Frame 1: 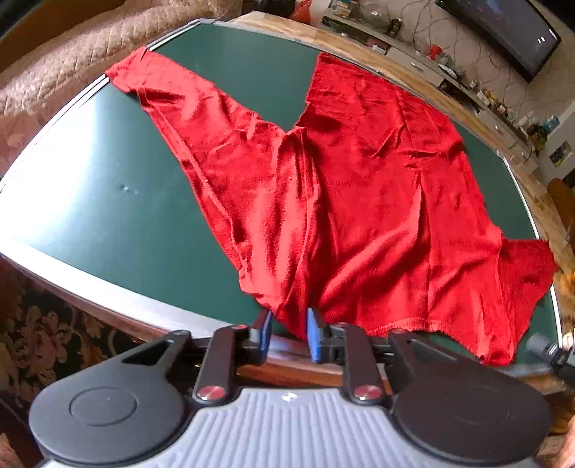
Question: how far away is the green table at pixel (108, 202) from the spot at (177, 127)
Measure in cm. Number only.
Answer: 10.1

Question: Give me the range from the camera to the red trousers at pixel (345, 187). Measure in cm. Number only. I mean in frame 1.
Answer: 25.1

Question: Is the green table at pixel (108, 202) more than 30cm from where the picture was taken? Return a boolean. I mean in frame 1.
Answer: False

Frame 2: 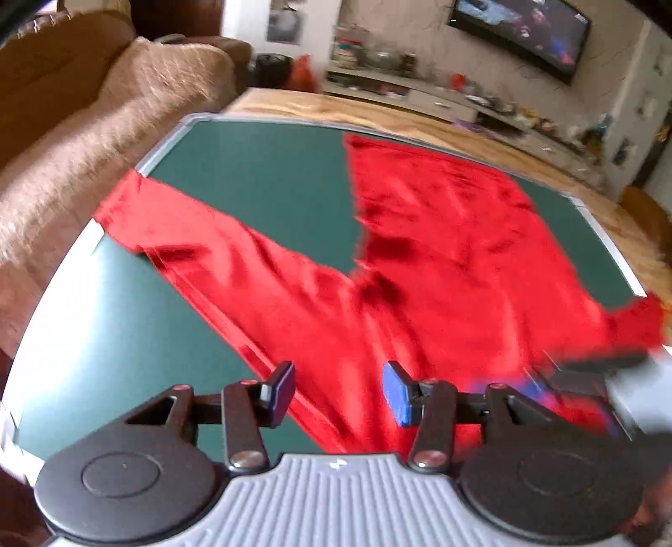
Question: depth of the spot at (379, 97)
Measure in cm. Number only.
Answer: 172.8

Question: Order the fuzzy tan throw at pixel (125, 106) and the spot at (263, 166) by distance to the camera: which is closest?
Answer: spot at (263, 166)

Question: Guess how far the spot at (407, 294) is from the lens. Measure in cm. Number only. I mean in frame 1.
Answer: 21.8

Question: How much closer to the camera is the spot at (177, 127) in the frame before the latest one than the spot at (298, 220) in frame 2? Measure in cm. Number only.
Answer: 8.9

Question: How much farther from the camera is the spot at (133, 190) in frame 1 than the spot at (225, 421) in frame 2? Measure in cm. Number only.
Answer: 11.3

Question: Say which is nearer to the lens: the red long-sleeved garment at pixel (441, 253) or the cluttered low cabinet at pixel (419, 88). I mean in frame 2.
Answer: red long-sleeved garment

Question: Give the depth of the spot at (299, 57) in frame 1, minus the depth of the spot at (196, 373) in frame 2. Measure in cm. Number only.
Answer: 19.8

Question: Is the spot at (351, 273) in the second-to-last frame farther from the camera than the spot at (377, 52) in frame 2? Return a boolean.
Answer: False

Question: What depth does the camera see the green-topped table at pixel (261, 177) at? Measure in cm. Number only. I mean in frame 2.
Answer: 35.9

